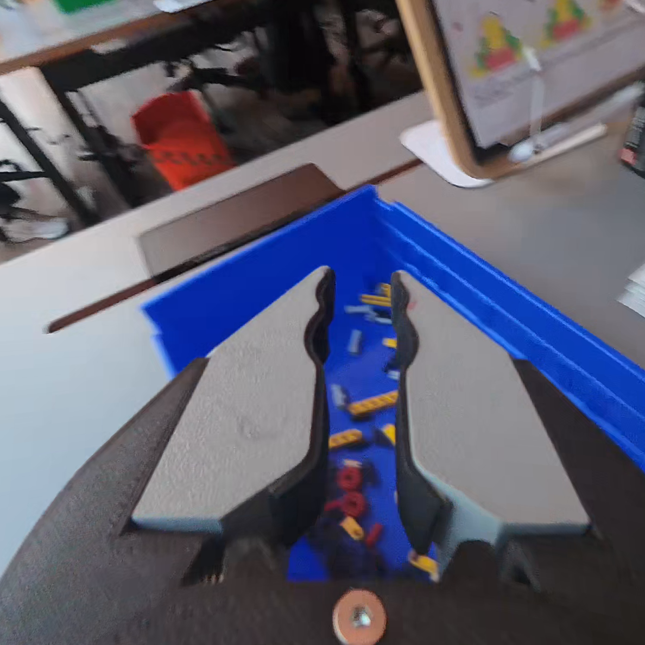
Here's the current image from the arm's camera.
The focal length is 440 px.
**What distance is the spot at [551, 234] from the camera at? Use cm.**
42.8

**what is distance of the spot at [642, 411] to the camera
Use cm.**
22.6

**What's the z-distance of the blue bin seen at [549, 357] from the camera? Use cm.**
27.1

